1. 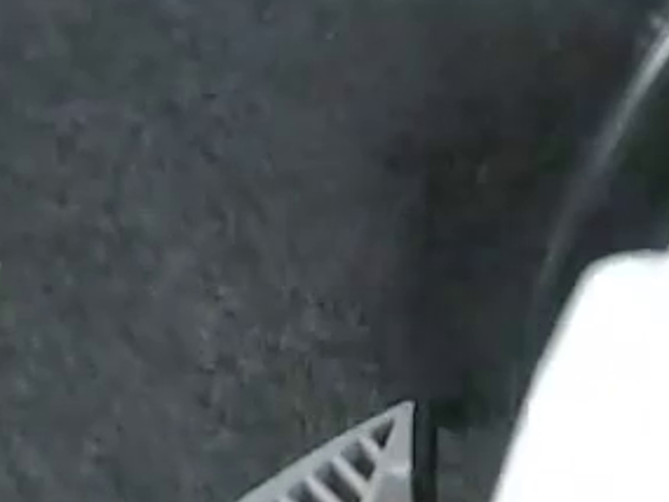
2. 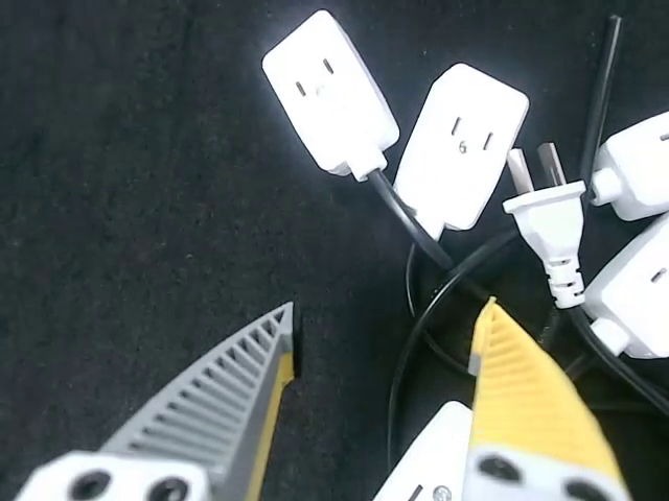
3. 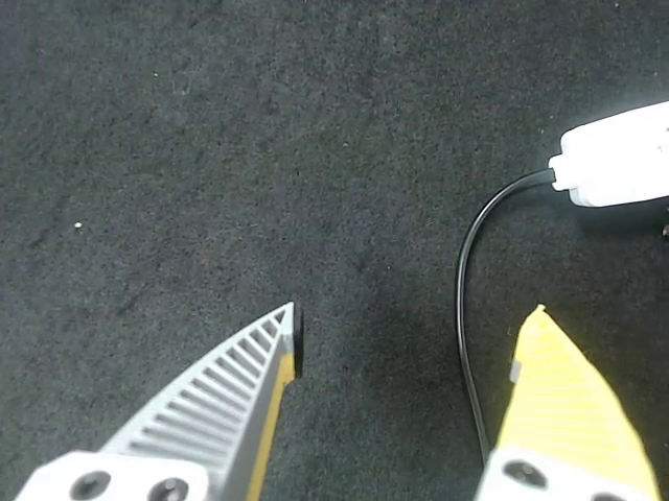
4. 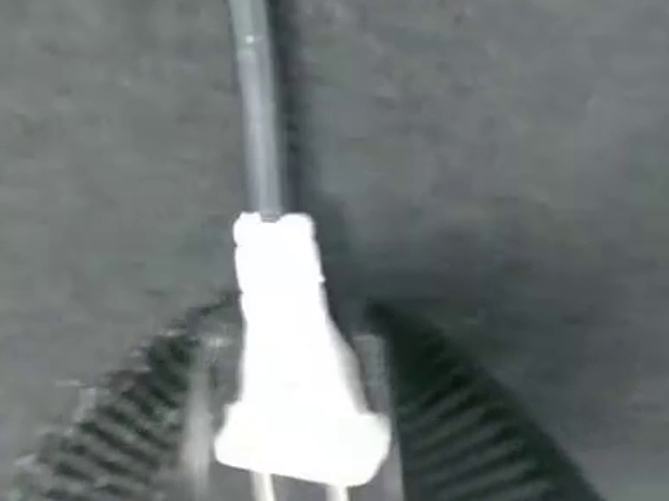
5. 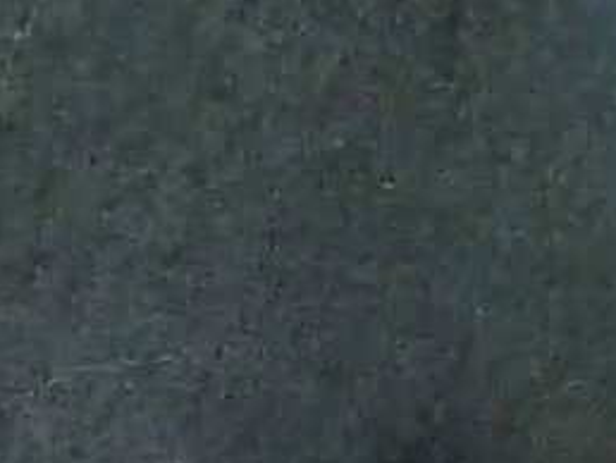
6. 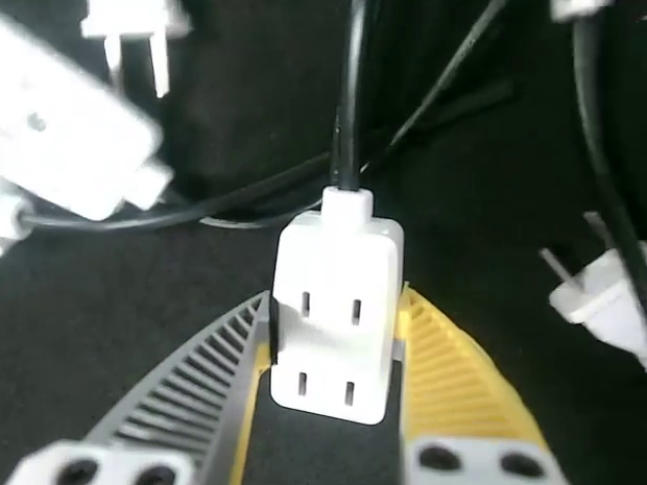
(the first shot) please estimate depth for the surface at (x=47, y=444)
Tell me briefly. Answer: Maybe 135 mm.
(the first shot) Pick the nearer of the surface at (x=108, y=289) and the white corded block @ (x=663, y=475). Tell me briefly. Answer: Going with the white corded block @ (x=663, y=475).
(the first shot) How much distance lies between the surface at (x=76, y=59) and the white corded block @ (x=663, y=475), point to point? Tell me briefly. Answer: That's roughly 75 mm.
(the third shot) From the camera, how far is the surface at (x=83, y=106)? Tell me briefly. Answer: About 176 mm.
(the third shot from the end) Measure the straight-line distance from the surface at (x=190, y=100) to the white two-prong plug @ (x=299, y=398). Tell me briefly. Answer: About 44 mm, straight-line.
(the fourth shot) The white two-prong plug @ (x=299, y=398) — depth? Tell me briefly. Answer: The camera is 112 mm from the white two-prong plug @ (x=299, y=398).
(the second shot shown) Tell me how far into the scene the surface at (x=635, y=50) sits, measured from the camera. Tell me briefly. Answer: I'd estimate 180 mm.
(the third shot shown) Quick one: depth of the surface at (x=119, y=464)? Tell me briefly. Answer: I'd estimate 73 mm.
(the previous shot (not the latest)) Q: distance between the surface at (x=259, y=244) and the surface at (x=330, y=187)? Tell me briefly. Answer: My estimate is 14 mm.
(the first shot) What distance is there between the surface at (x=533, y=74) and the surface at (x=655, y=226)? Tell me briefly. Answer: Approximately 21 mm.
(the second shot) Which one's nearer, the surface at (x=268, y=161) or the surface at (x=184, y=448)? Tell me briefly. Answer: Looks like the surface at (x=184, y=448).
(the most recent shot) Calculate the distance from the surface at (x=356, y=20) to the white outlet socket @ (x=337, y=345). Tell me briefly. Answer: approx 76 mm
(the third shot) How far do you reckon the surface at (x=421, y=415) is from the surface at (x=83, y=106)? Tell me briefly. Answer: Roughly 164 mm.
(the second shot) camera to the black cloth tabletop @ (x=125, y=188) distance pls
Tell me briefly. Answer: The camera is 173 mm from the black cloth tabletop @ (x=125, y=188).
